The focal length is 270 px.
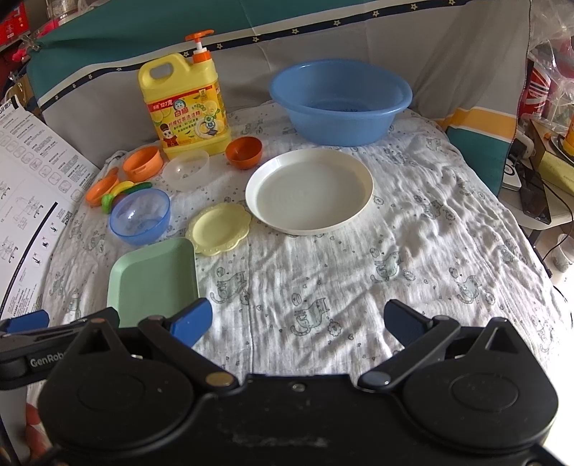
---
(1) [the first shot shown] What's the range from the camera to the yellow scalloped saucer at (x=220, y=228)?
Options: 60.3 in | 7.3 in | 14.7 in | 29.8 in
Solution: 14.7 in
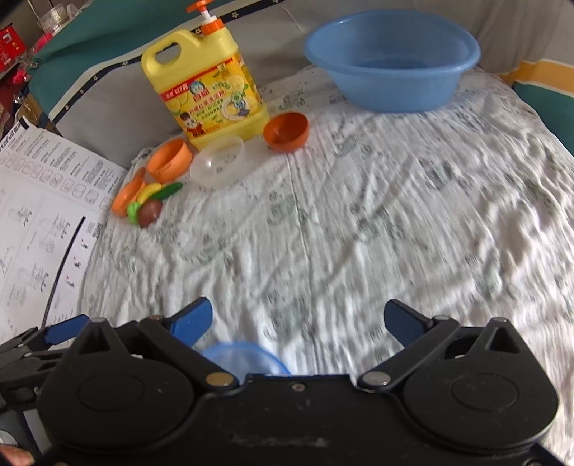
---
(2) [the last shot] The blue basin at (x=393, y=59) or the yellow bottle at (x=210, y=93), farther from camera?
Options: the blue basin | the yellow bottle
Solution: the blue basin
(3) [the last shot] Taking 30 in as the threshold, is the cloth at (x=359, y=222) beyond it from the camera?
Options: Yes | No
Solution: No
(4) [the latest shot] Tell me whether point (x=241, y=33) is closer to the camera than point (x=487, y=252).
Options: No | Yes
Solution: No
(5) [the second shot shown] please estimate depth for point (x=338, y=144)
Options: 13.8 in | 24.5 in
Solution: 13.8 in
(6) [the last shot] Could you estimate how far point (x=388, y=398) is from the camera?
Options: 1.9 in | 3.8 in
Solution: 1.9 in
